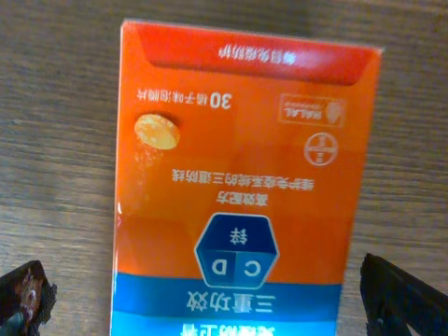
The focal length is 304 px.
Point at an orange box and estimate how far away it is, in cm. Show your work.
Pixel: (245, 140)
Edges: (115, 177), (358, 190)
Span in pixels = sqrt((358 - 115)^2 + (190 - 177)^2) = 243 px
True span: about 6.5 cm
Distance = focal length * true span / span in pixels = 304 * 6.5 / 243 = 8.1 cm
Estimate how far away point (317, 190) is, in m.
0.082
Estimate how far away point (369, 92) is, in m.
0.080
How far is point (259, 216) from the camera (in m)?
0.081
